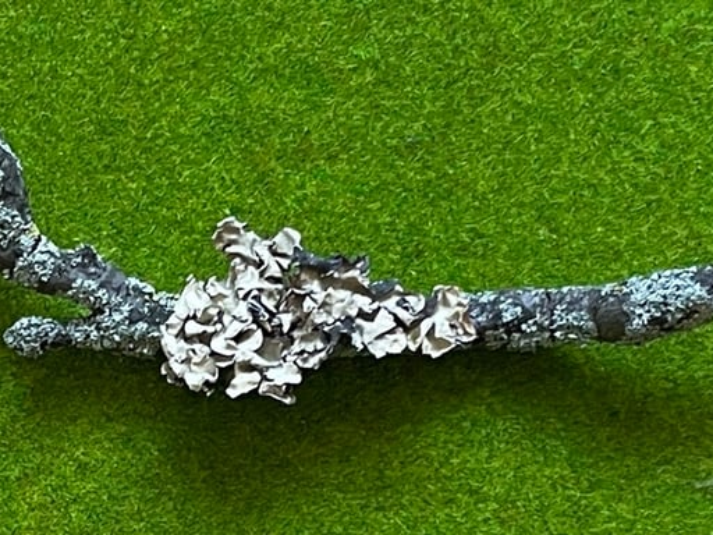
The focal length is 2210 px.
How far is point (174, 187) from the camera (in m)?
0.297
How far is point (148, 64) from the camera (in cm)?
29.7
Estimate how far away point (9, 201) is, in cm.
28.8
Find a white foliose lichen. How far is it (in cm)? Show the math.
Position in the image: (293, 318)
Edges: (162, 326), (465, 309)
Size in pixels = sqrt((465 - 162)^2 + (326 - 309)^2) = 303 px
Actual size: about 3.8 cm
Depth = focal length * actual size / size in pixels = 2210 * 3.8 / 303 = 27.7 cm
